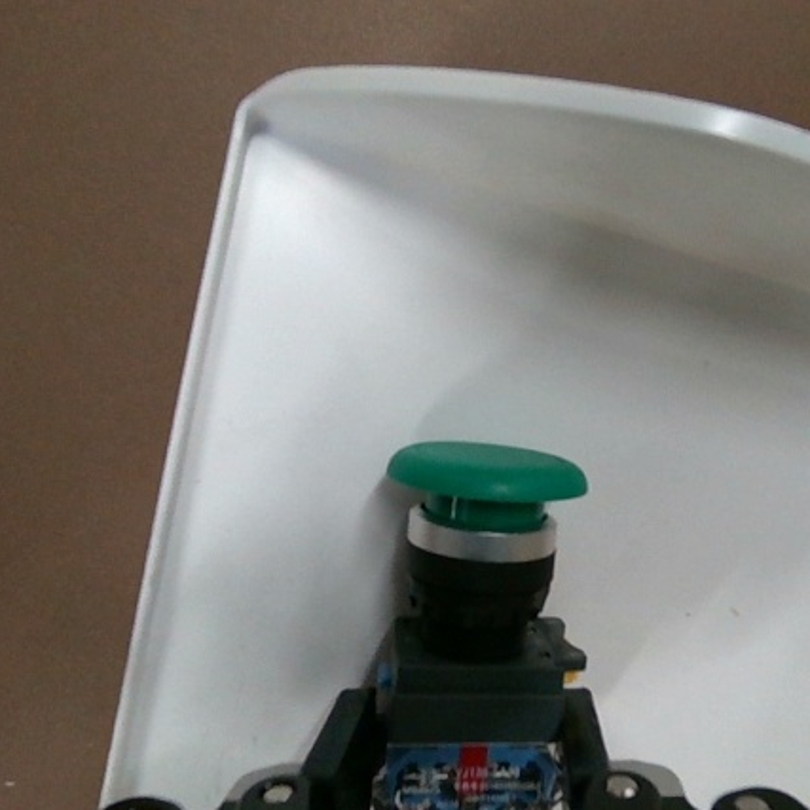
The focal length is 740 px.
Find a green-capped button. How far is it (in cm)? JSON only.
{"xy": [480, 484], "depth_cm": 13.0}
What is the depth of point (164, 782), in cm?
16.0
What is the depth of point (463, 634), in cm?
13.6
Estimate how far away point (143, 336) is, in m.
0.213
